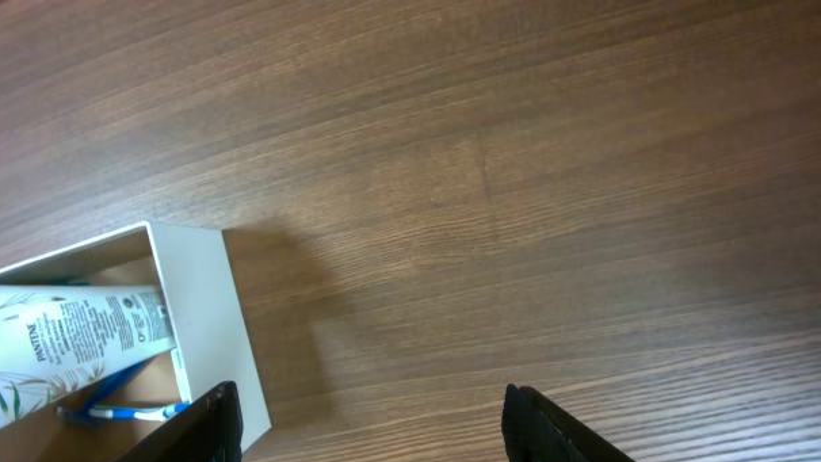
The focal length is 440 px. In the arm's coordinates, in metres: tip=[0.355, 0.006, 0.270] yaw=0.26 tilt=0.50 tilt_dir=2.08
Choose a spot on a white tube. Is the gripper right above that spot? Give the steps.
White tube: at (45, 338)
Going straight down, the gripper lands at: (427, 301)
Error right in the image ≈ -0.204 m
Error up in the image ≈ -0.012 m
Image right, in the arm's axes = (cos(yaw), sin(yaw)) = (cos(0.26), sin(0.26)) = (0.966, 0.257)
Image up, in the arm's axes = (-sin(yaw), cos(yaw)) = (-0.257, 0.966)
Move = error right × image right + error up × image up = -0.204 × (0.966, 0.257) + (-0.012) × (-0.257, 0.966) = (-0.194, -0.064) m
Target = tip + move = (0.355, 0.006) + (-0.194, -0.064) = (0.161, -0.058) m
Length of the move = √((-0.194)² + (-0.064)²) = 0.204 m
Lined up (within 0.02 m)? 0.204 ≥ 0.02, so no
